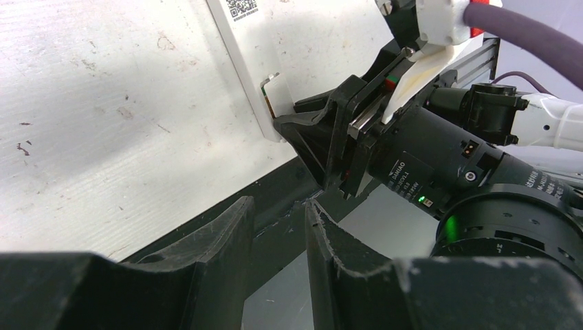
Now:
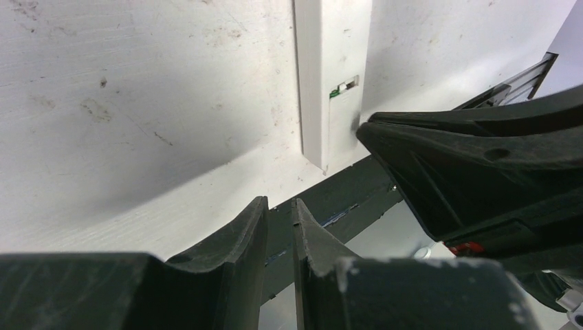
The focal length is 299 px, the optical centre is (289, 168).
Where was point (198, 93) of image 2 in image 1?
[178, 99]
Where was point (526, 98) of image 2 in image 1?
[488, 79]
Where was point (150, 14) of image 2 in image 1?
[144, 59]
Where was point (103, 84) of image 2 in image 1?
[126, 98]
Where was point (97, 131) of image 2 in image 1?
[126, 125]
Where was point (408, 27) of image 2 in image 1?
[317, 40]
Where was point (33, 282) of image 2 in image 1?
on the gripper
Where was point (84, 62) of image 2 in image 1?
[116, 87]
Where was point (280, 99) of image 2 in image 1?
[234, 98]
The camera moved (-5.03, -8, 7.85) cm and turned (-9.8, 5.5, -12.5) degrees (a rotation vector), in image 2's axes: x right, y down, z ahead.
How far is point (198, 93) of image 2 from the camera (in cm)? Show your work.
In image 1: (178, 99)
Lens distortion: small
Without the rotation = (178, 99) rotated by (9.8, -5.5, 12.5) degrees = (161, 10)
Shift in y = 10 - 93 = -83 px
Pixels from centre = 10 - 168 = -158 px
Depth = (focal length * move down - pixels from centre * move ahead) / shift = (299 * (-8) - (-158) * 7.85) / (-83) = (-2392 - (-1240.3)) / (-83) = -1151.7 / (-83) = 13.9 cm
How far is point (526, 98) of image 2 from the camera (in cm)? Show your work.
In image 1: (488, 79)
Lens distortion: small
Without the rotation = (488, 79) rotated by (9.8, -5.5, 12.5) degrees = (478, 71)
Shift in x = 478 - 526 = -48 px
Pixels from centre = 478 - 289 = 189 px
Depth = (focal length * move right - pixels from centre * move ahead) / shift = (299 * (-5.03) - 189 * 7.85) / (-48) = (-1503.97 - 1483.65) / (-48) = -2987.62 / (-48) = 62.2 cm
